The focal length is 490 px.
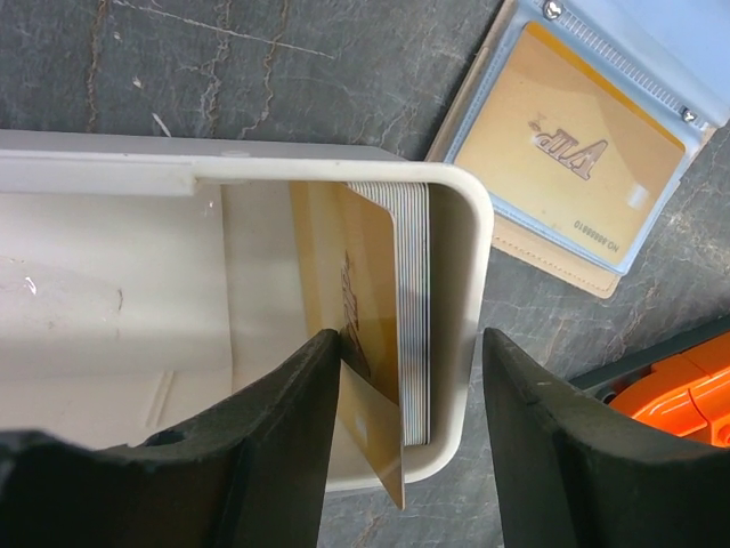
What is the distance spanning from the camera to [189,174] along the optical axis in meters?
0.105

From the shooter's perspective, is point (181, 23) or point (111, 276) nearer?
point (181, 23)

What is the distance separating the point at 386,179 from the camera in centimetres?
11.2

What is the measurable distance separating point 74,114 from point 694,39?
7.99 inches

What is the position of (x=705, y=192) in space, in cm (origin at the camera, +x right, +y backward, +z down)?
(14.7, -19.7, -3.5)

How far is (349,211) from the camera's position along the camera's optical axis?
127 millimetres

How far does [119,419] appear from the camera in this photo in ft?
0.544

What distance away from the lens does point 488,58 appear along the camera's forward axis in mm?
159

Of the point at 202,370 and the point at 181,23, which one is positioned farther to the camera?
the point at 202,370

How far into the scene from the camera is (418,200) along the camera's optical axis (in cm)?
11.9

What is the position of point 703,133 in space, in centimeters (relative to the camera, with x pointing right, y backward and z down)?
(13.2, -17.9, -5.5)

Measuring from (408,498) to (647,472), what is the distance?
0.220 m

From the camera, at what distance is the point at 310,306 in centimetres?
17.8

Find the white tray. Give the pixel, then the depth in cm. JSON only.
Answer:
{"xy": [96, 171], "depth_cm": 10.2}

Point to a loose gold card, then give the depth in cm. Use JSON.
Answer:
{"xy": [370, 285], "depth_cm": 12.6}

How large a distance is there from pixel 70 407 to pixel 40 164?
101mm

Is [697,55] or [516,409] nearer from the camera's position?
[516,409]

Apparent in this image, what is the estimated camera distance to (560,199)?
0.572 feet

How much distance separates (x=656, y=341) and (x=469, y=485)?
11.7cm
